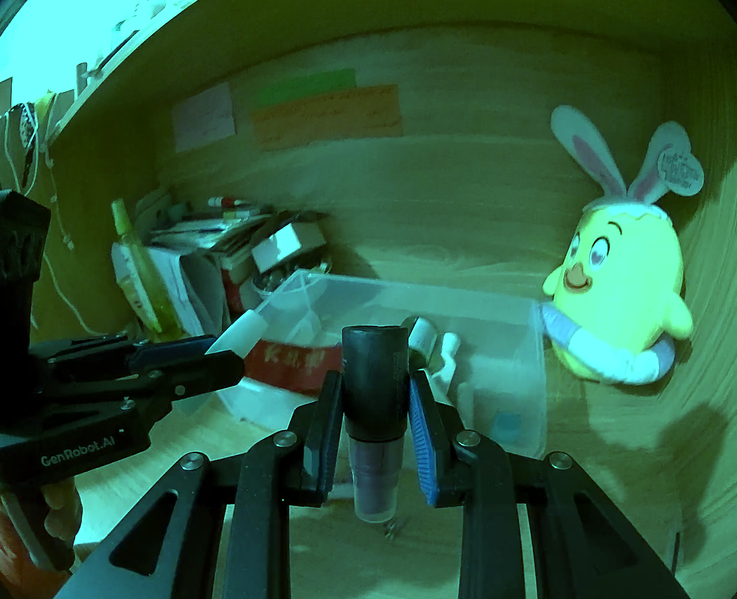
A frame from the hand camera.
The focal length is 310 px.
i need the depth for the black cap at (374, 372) 10.8 cm
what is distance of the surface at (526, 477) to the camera 6.3 cm
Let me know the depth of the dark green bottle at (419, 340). 27.9 cm
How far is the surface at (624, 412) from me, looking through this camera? 20.8 cm
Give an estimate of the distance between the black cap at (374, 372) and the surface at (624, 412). 28.2 cm
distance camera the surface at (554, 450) 20.2 cm
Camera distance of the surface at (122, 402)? 8.0 cm
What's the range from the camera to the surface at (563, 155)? 26.2 cm
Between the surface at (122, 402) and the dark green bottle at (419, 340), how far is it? 24.1 cm
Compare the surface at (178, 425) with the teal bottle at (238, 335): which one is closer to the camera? the teal bottle at (238, 335)
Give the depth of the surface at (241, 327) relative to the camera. 15.9 cm
